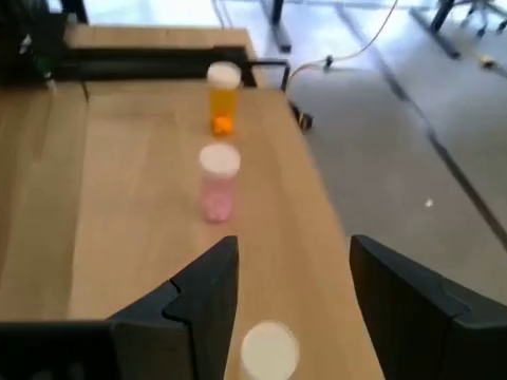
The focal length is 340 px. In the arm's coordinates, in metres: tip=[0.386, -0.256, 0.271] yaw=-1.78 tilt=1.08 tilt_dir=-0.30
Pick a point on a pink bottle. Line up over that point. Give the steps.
Pink bottle: at (220, 156)
Going straight down, the gripper lands at: (253, 353)
Error right in the picture ≈ -0.031 m
Error up in the picture ≈ 0.104 m
Picture right, in the arm's axes = (cos(yaw), sin(yaw)) = (cos(-1.78), sin(-1.78)) = (-0.208, -0.978)
Picture up, in the arm's axes = (-sin(yaw), cos(yaw)) = (0.978, -0.208)
Move = error right * picture right + error up * picture up = -0.031 * (-0.208, -0.978) + 0.104 * (0.978, -0.208) = (0.108, 0.009) m
Target = tip + move = (0.386, -0.256) + (0.108, 0.009) = (0.494, -0.247) m
Distance to move = sqrt(0.108^2 + 0.009^2) = 0.108 m
Lined up already (within 0.02 m)? 0.108 >= 0.02, so no
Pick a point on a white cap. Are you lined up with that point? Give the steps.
White cap: at (224, 74)
Going straight down, the gripper lands at: (253, 353)
Error right in the picture ≈ -0.037 m
Error up in the picture ≈ 0.195 m
Picture right, in the arm's axes = (cos(yaw), sin(yaw)) = (cos(-1.78), sin(-1.78)) = (-0.208, -0.978)
Picture up, in the arm's axes = (-sin(yaw), cos(yaw)) = (0.978, -0.208)
Move = error right * picture right + error up * picture up = -0.037 * (-0.208, -0.978) + 0.195 * (0.978, -0.208) = (0.198, -0.004) m
Target = tip + move = (0.386, -0.256) + (0.198, -0.004) = (0.584, -0.260) m
Distance to move = sqrt(0.198^2 + (-0.004)^2) = 0.198 m
Lined up (within 0.02 m)? 0.198 >= 0.02, so no
